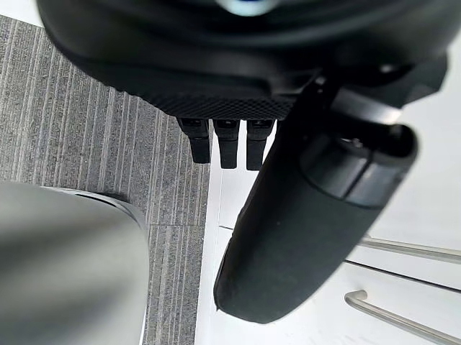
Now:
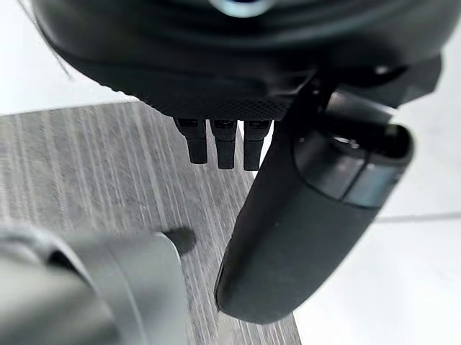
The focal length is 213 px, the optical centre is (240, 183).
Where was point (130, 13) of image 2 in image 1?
on the gripper
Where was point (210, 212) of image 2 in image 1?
[153, 190]
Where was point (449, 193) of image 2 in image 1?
hidden
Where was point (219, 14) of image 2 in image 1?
on the gripper
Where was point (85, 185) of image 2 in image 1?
[29, 114]
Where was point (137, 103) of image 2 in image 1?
hidden
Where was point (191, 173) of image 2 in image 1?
[149, 147]
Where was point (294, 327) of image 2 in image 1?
[192, 320]
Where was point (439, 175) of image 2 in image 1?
hidden
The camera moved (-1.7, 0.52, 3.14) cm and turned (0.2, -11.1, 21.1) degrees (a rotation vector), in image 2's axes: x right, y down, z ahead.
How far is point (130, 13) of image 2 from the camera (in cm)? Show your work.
Same point in image 1: it moves with the camera, so can't triangulate
Depth by eye ≈ 4.0 cm
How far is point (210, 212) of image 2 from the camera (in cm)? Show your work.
Same point in image 1: (153, 190)
Lens distortion: small
Corrected for the turn = (153, 190) rotated by (-0.2, 11.1, -21.1) degrees = (205, 212)
Disparity in x = 205 − 210 = -5 px, too small to triangulate
Depth by eye ≈ 57.3 cm
